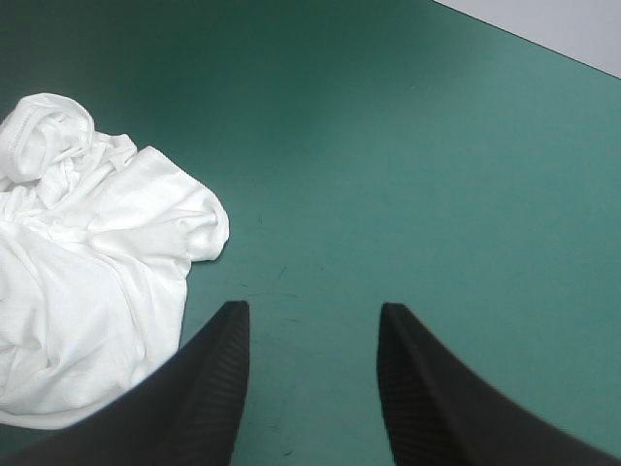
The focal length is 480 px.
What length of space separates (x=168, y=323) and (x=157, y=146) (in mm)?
174

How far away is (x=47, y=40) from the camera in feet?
1.612

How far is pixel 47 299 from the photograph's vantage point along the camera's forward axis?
0.395m

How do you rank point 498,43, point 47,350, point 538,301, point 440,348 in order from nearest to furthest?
1. point 440,348
2. point 47,350
3. point 538,301
4. point 498,43

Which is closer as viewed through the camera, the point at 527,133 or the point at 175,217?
the point at 175,217

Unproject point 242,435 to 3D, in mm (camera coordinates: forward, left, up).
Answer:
(389, 54, -181)

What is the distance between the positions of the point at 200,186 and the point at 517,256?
0.327m

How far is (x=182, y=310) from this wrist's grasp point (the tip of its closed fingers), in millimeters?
315

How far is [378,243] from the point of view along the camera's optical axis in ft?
1.559

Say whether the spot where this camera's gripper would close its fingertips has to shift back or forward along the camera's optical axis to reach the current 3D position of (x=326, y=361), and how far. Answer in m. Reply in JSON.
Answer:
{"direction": "forward", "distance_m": 0.301}

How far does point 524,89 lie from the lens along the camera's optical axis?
0.584 metres

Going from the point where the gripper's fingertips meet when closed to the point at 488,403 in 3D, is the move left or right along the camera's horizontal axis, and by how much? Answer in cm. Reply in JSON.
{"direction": "right", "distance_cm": 2.7}

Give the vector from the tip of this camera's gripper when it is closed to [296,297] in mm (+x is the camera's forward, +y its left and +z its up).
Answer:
(317, 13, -48)

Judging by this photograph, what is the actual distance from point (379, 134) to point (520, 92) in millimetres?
196

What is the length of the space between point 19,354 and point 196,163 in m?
0.217

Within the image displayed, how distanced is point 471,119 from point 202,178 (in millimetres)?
311

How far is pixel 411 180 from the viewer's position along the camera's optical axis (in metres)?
0.509

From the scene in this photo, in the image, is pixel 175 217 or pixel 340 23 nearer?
pixel 175 217

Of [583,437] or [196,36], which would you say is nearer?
[583,437]

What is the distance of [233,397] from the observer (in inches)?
4.01

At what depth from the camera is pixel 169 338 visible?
0.401m

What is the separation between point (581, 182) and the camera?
54.6cm

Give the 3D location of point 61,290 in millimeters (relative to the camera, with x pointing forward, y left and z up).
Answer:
(400, 205, -66)

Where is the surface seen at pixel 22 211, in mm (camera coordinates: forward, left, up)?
(420, 249, -1)

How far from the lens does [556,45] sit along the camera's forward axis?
61.3 cm

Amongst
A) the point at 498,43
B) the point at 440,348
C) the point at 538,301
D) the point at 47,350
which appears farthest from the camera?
the point at 498,43

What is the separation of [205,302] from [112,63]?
26.7cm
